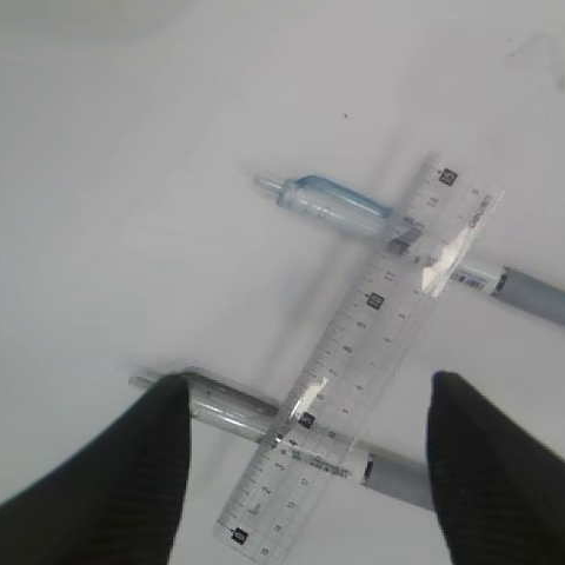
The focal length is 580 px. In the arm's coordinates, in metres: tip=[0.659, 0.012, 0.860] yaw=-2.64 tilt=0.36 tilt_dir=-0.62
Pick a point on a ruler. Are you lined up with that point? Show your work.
Ruler: at (409, 265)
Spot straight below the gripper: (346, 340)
Error right in the image ≈ 0.022 m
Error up in the image ≈ 0.028 m
Image right, in the arm's axes = (cos(yaw), sin(yaw)) = (cos(-2.64), sin(-2.64)) = (-0.877, -0.481)
Image up, in the arm's axes = (-sin(yaw), cos(yaw)) = (0.481, -0.877)
Move = error right * image right + error up * image up = 0.022 * (-0.877, -0.481) + 0.028 * (0.481, -0.877) = (-0.006, -0.035) m
New position = tip + move = (0.659, 0.012) + (-0.006, -0.035) = (0.653, -0.023) m
Length of the move = sqrt((-0.006)^2 + (-0.035)^2) = 0.036 m
Lined up (within 0.02 m)? 0.036 >= 0.02, so no
